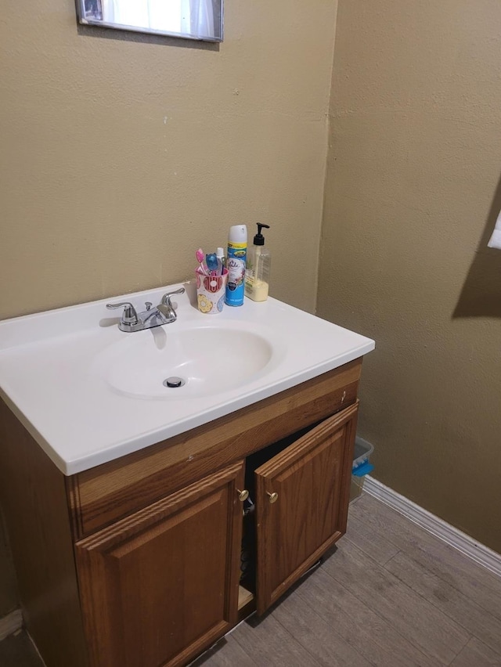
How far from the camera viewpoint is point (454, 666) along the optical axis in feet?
4.17

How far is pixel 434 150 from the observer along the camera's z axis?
54.4 inches

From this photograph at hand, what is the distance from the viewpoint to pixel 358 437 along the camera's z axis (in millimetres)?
1849

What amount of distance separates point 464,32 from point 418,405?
42.2 inches

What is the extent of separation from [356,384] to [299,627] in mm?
696

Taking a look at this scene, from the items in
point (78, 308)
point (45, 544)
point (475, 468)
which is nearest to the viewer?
point (45, 544)

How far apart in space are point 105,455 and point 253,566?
2.23ft

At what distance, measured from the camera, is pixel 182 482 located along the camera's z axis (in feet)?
3.14

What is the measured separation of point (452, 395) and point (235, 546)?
83 centimetres

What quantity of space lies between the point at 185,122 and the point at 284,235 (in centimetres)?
51

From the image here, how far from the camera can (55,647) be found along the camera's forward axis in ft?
3.67

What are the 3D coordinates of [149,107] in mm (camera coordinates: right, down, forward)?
(-248, -552, 1197)

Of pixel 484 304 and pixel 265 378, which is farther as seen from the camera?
pixel 484 304

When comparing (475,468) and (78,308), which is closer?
(78,308)

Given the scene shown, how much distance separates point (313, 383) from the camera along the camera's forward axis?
116 centimetres

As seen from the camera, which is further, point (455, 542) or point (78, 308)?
point (455, 542)

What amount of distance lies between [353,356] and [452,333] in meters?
0.45

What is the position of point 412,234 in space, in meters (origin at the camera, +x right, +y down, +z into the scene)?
(0.49, -0.30, 1.49)

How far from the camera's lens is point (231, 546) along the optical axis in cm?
111

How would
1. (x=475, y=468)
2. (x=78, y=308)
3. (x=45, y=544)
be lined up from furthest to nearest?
(x=475, y=468), (x=78, y=308), (x=45, y=544)

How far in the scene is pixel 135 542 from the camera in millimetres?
909

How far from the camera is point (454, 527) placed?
1.63 m

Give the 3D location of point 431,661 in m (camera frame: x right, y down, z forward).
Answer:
(0.47, 0.86, 1.28)
